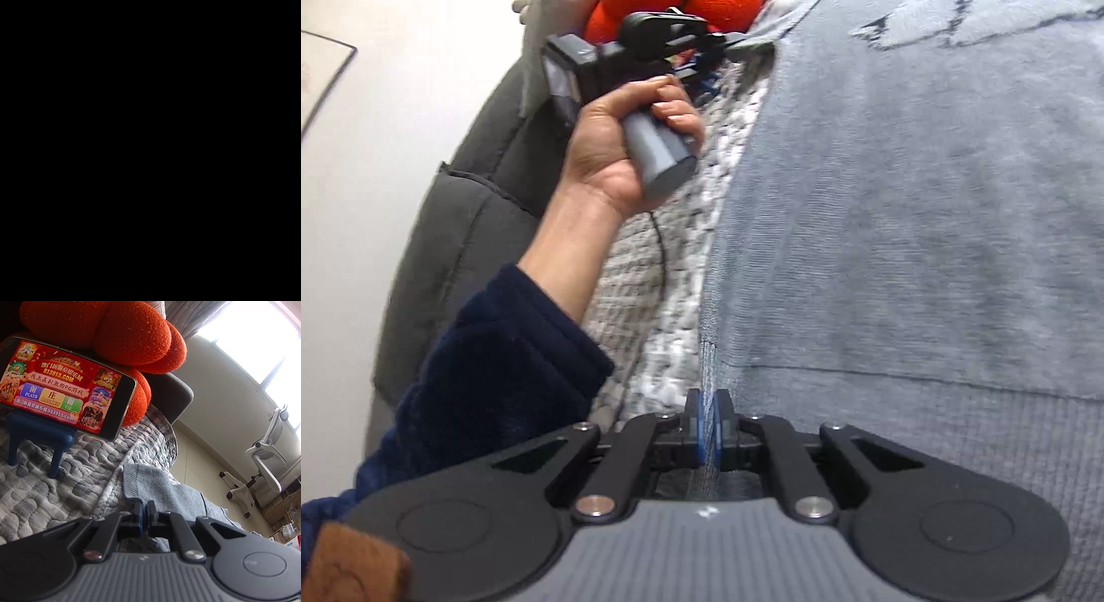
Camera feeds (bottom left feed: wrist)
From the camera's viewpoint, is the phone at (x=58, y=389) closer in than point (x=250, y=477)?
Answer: Yep.
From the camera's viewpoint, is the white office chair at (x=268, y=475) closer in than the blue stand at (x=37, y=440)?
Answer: Nope.
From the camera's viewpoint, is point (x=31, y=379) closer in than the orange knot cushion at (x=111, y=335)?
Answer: Yep.
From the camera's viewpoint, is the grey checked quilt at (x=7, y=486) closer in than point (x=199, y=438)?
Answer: Yep.
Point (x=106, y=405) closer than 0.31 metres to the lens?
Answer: Yep.
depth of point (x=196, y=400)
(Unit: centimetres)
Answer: Approx. 188.5 centimetres.
